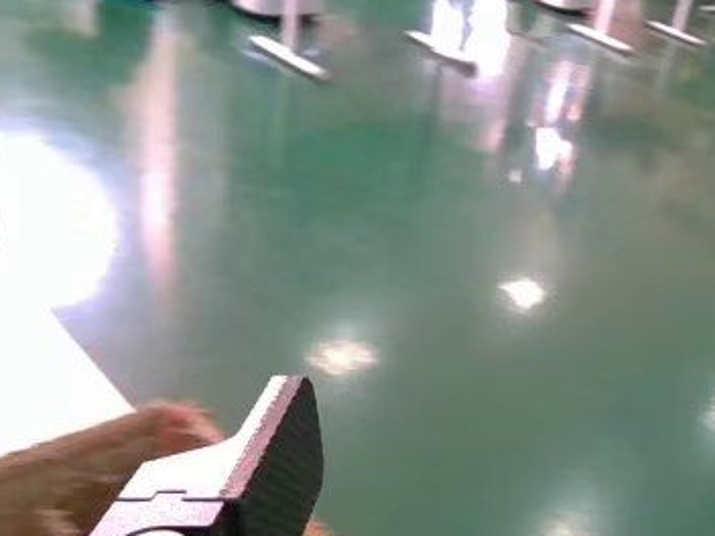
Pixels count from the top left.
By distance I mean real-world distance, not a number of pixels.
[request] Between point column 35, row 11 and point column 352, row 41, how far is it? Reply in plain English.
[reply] Just about 1.37 meters.
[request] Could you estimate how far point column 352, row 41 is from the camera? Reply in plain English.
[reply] Depth: 4.53 meters.
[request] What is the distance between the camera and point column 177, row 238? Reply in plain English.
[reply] I'd estimate 2.72 meters.
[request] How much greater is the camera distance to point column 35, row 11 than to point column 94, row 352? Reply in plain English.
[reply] Roughly 2.10 meters.
